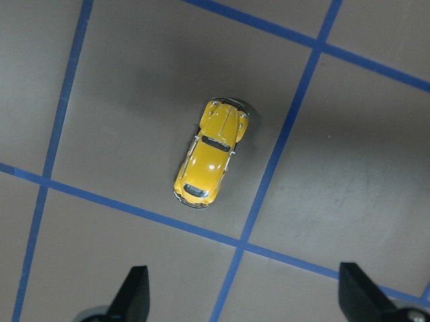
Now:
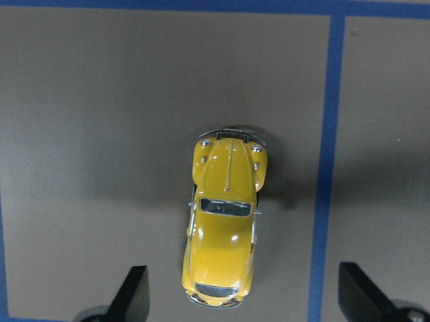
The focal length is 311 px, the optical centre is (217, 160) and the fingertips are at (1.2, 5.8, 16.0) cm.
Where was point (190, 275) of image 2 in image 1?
[182, 180]
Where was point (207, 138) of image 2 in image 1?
[216, 100]
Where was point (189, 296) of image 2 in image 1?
[175, 194]
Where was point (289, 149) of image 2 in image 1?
[263, 122]
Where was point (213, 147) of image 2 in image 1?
[218, 107]
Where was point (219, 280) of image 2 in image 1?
[199, 184]
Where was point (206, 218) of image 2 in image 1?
[203, 146]
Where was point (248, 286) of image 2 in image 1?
[214, 196]
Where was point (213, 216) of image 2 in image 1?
[207, 146]
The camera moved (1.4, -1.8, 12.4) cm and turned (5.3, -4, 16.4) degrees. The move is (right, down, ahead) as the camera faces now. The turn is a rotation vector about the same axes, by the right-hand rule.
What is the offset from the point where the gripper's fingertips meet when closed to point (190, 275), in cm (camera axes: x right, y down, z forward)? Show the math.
Match in image 1: (182, 180)
Lens distortion: small
Corrected for the turn = (182, 180) rotated by (-5.3, 4, -16.4) degrees = (215, 215)
Parallax in y = 215 - 275 = -60 px
Pixels from centre = 215 - 160 = 55 px
Depth = (focal length * move down - pixels from centre * move ahead) / parallax = (311 * (-1.8) - 55 * 12.4) / (-60) = (-559.8 - 682) / (-60) = -1241.8 / (-60) = 20.7 cm
Right of the camera = (x - centre x) * depth / focal length = (190 - 217) * 20.7 / 311 = -1.8 cm
Down from the camera = (y - centre y) * depth / focal length = (275 - 160) * 20.7 / 311 = 7.7 cm
Offset = (right, down, depth) - fingertips = (-1.8, 7.7, 20.7) - (1.2, 5.8, 16.0) = (-3.0, 1.9, 4.7) cm
Between the fingers? no
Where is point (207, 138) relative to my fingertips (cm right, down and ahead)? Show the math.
Match in image 1: (216, 100)
Lens distortion: small, but the parallax is too slight for a reliable depth
Depth ≈ 20.8 cm
Right of the camera = (x - centre x) * depth / focal length = (207 - 217) * 20.8 / 311 = -0.7 cm
Down from the camera = (y - centre y) * depth / focal length = (138 - 160) * 20.8 / 311 = -1.5 cm
Offset = (right, down, depth) - fingertips = (-0.7, -1.5, 20.8) - (1.2, 5.8, 16.0) = (-1.9, -7.3, 4.8) cm
Between the fingers? no
